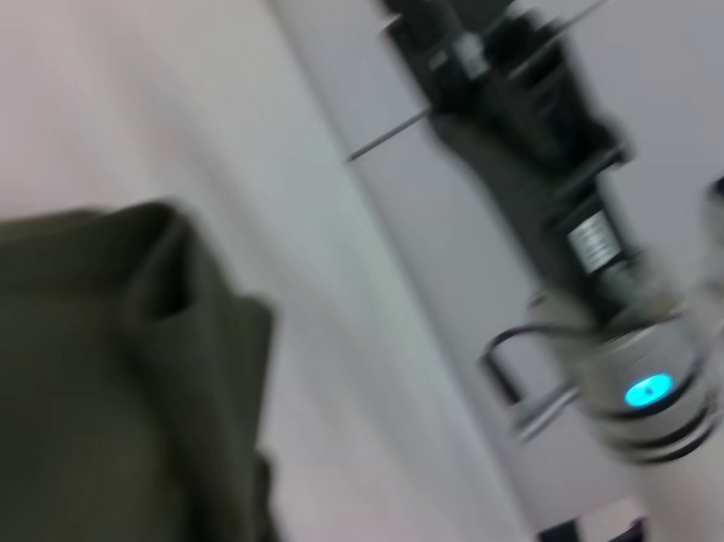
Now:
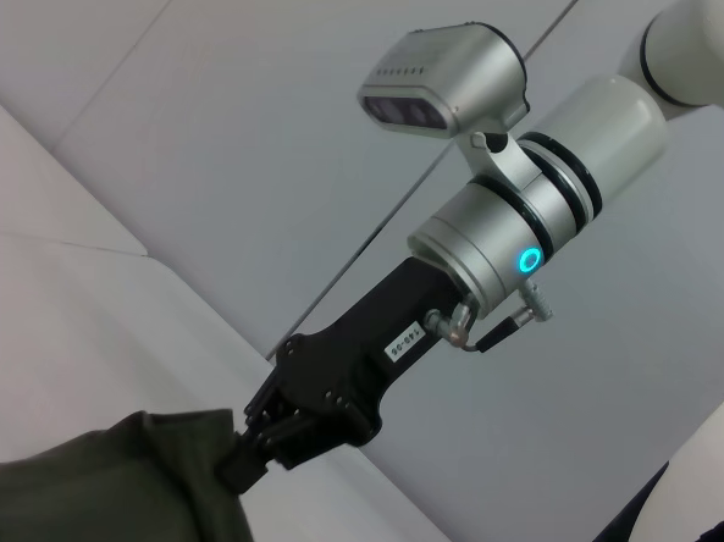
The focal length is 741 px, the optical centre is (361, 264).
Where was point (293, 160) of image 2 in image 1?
out of view
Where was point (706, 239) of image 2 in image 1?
out of view
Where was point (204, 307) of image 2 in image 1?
[290, 74]
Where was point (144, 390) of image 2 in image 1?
[190, 159]
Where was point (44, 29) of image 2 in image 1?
out of view
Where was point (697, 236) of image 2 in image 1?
out of view
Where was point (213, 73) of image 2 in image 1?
out of view
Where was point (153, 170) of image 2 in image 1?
out of view
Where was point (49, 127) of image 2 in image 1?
out of view
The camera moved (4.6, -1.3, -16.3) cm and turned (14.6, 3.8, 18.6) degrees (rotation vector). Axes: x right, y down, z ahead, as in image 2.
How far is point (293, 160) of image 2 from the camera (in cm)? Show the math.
Match in image 1: out of view, so can't triangulate
Estimated depth: about 85.9 cm
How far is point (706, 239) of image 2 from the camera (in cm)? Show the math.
Match in image 1: out of view, so can't triangulate
Estimated depth: about 76.1 cm
